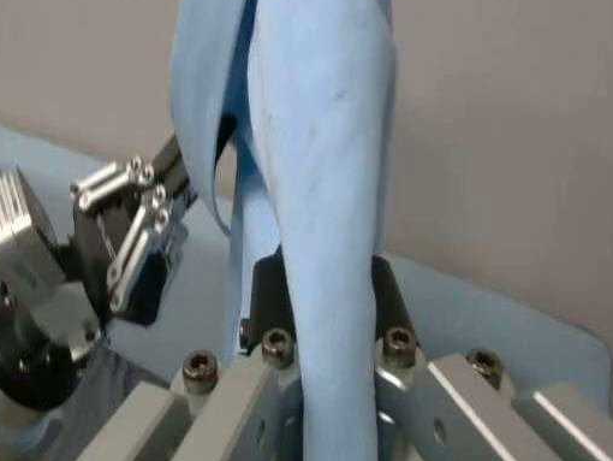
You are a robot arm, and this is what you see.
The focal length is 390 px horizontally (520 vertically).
farther target (pixel (435,211), pixel (11,158))	pixel (11,158)
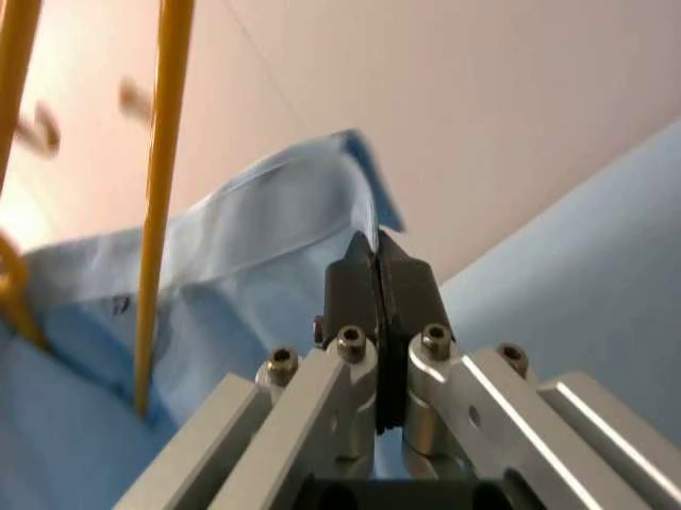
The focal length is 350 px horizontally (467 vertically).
farther target (pixel (202,57), pixel (372,24))	pixel (202,57)
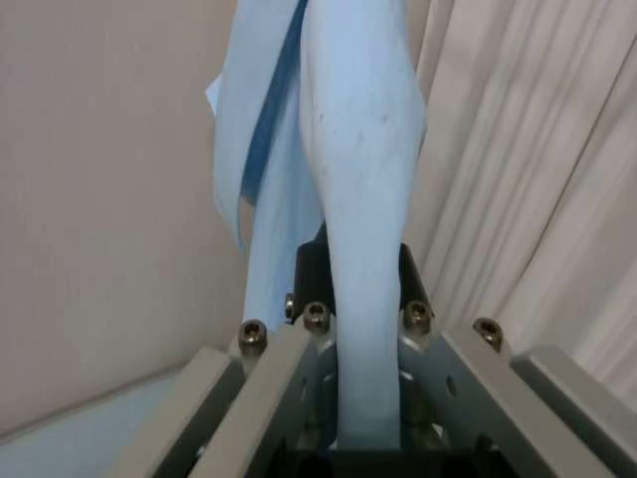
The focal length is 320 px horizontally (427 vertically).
farther target (pixel (420,208), pixel (164,54))	pixel (420,208)
